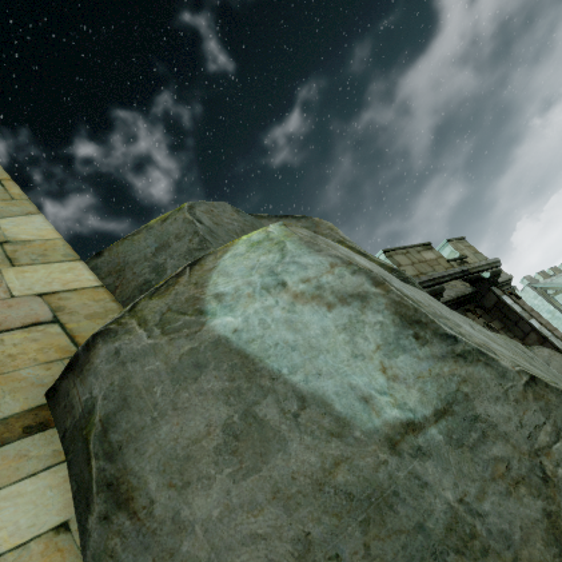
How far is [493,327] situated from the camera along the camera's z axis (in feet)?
33.7

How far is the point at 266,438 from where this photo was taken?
191 centimetres

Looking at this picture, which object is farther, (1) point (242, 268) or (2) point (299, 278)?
(1) point (242, 268)

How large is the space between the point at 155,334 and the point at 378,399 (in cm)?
120

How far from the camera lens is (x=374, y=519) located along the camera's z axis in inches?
66.4

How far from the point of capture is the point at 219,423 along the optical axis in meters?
1.98

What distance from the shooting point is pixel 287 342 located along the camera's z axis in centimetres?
217

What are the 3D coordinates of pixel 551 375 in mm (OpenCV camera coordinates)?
(2585, 904, 3777)

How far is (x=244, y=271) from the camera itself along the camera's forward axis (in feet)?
8.33

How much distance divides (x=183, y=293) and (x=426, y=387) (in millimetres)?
1440

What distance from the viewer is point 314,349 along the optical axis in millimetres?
2138

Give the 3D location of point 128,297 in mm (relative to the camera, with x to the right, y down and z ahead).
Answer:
(-1343, 168, 3968)

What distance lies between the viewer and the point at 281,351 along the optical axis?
84.5 inches

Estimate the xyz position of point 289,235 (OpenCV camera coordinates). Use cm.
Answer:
(6, -27, 274)

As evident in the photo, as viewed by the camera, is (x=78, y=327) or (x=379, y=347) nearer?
(x=379, y=347)

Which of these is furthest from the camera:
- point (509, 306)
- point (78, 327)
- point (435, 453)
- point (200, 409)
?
point (509, 306)

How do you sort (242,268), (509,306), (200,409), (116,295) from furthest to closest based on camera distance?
(509,306), (116,295), (242,268), (200,409)

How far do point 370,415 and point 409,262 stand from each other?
31.2 ft

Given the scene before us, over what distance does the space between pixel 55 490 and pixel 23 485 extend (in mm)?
140

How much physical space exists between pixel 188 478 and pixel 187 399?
0.36 meters

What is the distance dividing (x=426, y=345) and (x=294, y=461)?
2.90 ft

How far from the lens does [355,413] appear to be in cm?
193

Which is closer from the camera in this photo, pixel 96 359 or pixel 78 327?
pixel 96 359
